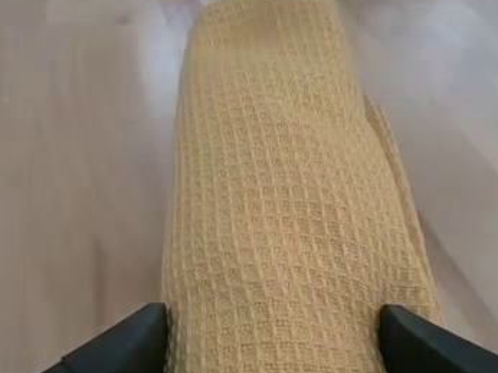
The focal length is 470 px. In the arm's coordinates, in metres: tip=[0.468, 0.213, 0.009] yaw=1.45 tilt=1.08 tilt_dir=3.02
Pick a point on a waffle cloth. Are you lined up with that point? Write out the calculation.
Waffle cloth: at (295, 252)
Going straight down, the gripper lands at: (276, 320)
Gap right in the picture ≈ 0.005 m
Gap up in the picture ≈ 0.011 m
Picture right, in the arm's axes = (cos(yaw), sin(yaw)) = (cos(1.45), sin(1.45)) = (0.121, 0.993)
Picture up, in the arm's axes = (-sin(yaw), cos(yaw)) = (-0.993, 0.121)
Move = gap right · picture right + gap up · picture up = 0.005 · (0.121, 0.993) + 0.011 · (-0.993, 0.121) = (-0.010, 0.006) m
New position = tip + move = (0.468, 0.213) + (-0.010, 0.006) = (0.458, 0.219) m
Length of the move = √((-0.010)² + 0.006²) = 0.012 m
Lined up (within 0.02 m)? 0.012 < 0.02, so yes
